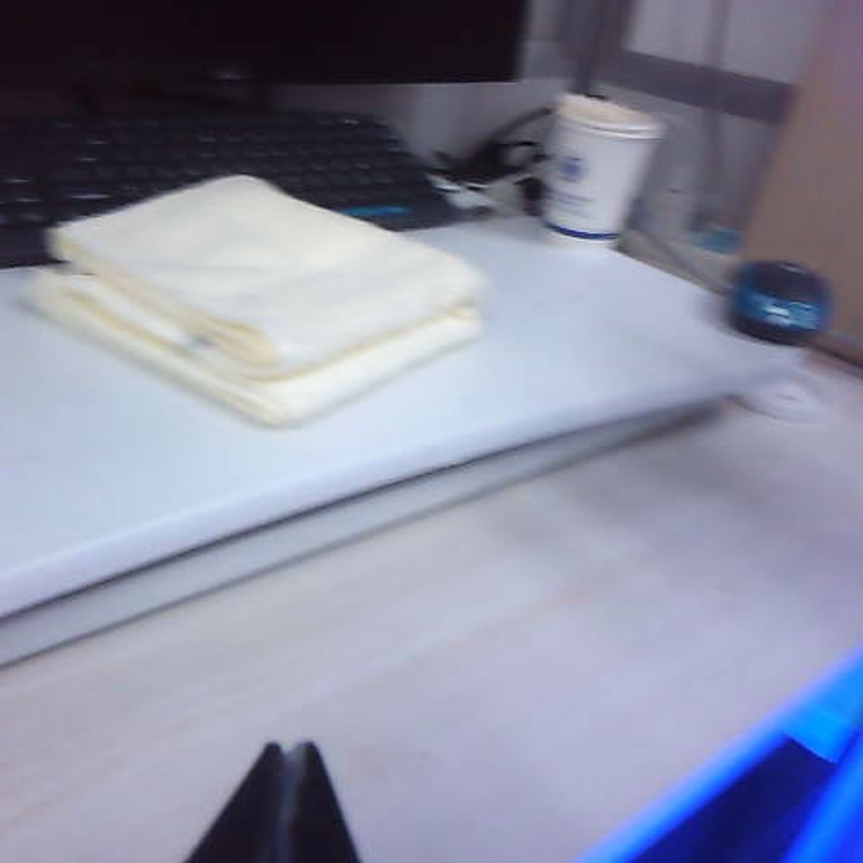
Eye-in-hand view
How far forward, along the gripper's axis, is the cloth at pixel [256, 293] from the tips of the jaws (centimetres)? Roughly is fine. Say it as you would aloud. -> thirty centimetres
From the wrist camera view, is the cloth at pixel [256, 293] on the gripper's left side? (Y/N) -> Y
